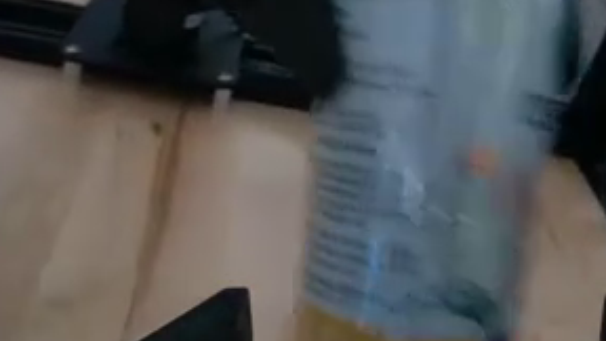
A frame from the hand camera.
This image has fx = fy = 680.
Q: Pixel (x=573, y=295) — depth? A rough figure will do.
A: 43 cm.
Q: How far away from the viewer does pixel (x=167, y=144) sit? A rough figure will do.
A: 48 cm.
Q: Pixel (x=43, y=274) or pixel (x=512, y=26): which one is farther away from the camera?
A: Pixel (x=43, y=274).
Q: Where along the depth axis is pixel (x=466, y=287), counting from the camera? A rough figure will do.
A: 14 cm.
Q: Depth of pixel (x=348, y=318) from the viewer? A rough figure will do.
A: 15 cm.
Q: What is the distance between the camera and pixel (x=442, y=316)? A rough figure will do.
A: 14 cm.
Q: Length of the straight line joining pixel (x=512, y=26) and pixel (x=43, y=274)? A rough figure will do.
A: 30 cm.
